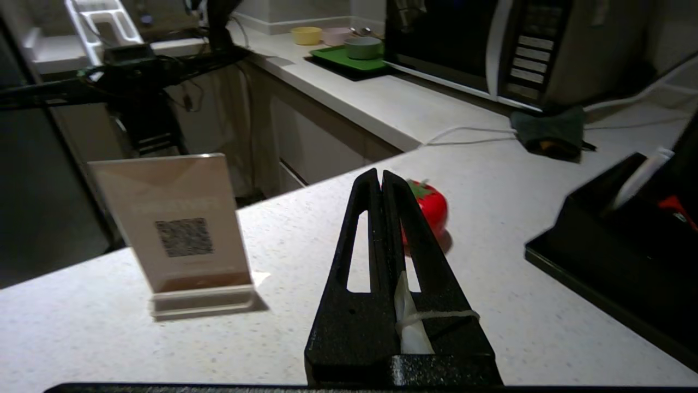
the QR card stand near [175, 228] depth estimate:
31.8cm.
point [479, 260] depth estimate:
40.8cm.
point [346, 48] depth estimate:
108.6cm.
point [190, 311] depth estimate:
34.9cm.
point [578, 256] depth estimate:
35.8cm.
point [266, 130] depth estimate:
148.8cm.
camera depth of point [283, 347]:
32.0cm.
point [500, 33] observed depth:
66.7cm.
